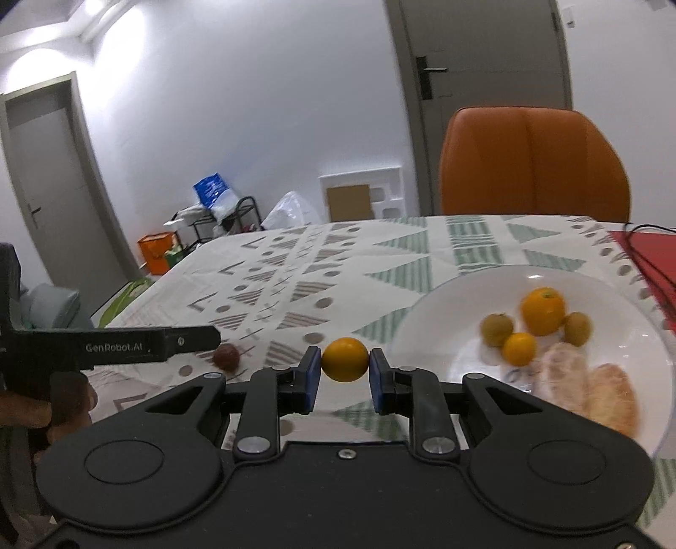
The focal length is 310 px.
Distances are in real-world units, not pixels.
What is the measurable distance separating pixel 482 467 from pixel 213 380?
0.075m

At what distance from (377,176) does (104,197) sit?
2.200m

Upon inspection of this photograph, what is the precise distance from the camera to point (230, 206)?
179.4 centimetres

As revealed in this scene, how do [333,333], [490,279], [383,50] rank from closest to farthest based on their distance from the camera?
[490,279], [333,333], [383,50]

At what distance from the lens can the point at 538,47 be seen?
99.8 cm

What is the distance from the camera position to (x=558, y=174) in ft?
1.871

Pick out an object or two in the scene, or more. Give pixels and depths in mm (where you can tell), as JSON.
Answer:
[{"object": "plate", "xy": [439, 321], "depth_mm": 231}, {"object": "small orange", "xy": [344, 359], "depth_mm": 131}, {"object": "red mat", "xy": [646, 249]}]

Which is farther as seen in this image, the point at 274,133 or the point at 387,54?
the point at 274,133

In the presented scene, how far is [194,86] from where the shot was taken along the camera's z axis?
60.40 inches

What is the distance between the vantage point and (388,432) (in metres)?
0.185

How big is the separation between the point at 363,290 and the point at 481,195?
41.2cm

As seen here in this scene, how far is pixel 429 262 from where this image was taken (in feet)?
1.138

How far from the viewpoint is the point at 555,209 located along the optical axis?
59.9 cm

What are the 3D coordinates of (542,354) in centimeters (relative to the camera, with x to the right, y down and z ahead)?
(14.6, 5.6, 20.0)

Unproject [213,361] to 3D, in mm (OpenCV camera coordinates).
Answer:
(-121, 74, 259)

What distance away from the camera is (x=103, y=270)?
2.106 meters

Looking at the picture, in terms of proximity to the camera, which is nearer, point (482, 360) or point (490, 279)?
point (482, 360)

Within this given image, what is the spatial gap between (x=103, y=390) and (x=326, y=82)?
5.355 feet
